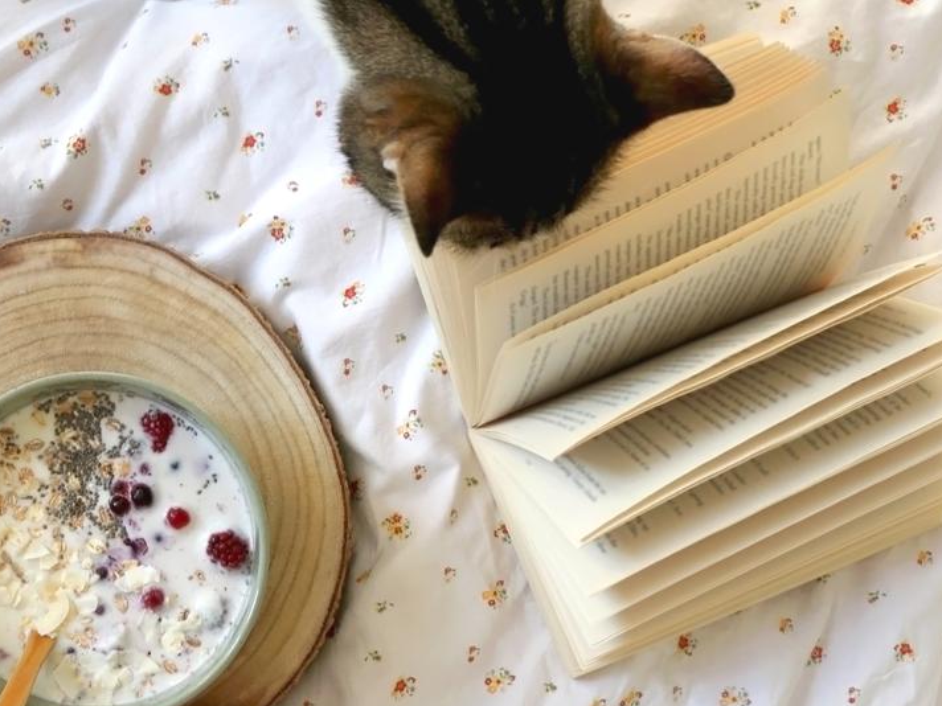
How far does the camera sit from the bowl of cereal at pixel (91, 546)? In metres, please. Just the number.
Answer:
0.585
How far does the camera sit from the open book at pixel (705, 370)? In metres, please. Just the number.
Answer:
0.535
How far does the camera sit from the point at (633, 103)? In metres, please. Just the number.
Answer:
0.526
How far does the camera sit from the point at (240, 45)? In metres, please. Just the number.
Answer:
0.618
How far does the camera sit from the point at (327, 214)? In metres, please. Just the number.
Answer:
0.610
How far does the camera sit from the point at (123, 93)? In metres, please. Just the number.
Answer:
0.622
